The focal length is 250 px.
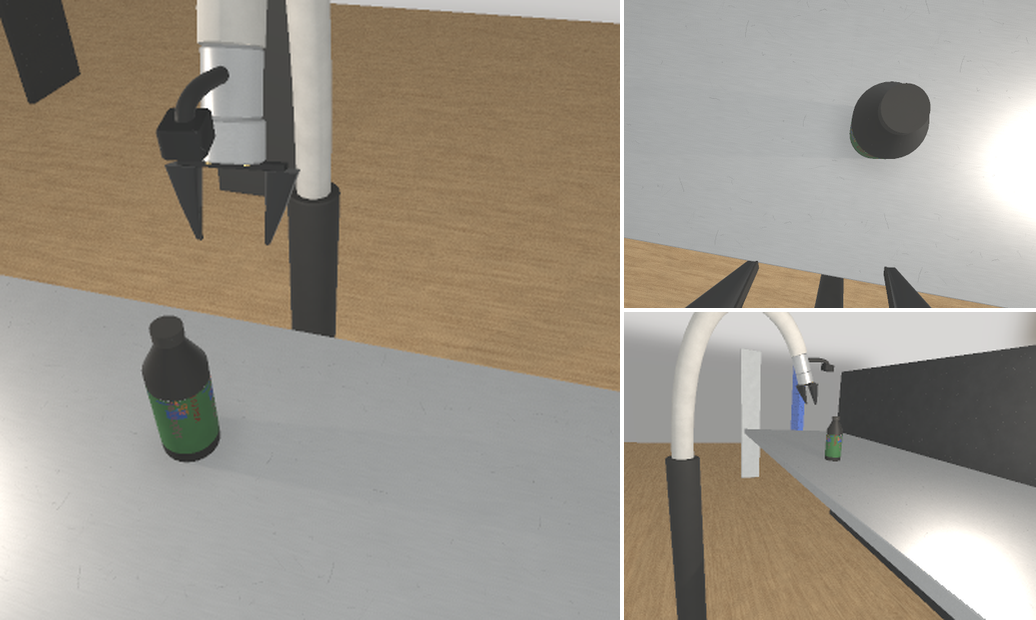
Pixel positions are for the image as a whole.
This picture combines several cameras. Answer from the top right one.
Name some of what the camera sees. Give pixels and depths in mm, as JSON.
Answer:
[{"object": "bottle", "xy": [894, 116], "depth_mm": 153}]

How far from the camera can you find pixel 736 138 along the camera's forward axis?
1.077ft

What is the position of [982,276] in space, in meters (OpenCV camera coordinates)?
(0.196, 0.158, 0.306)

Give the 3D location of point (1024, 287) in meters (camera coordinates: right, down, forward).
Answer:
(0.250, 0.171, 0.302)

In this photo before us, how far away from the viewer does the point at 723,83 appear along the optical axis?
1.084ft

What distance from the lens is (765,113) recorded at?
326 millimetres

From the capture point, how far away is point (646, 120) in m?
0.336

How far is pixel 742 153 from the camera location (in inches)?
12.89

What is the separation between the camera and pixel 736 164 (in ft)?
1.075

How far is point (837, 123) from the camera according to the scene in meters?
0.321

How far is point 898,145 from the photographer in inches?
7.27
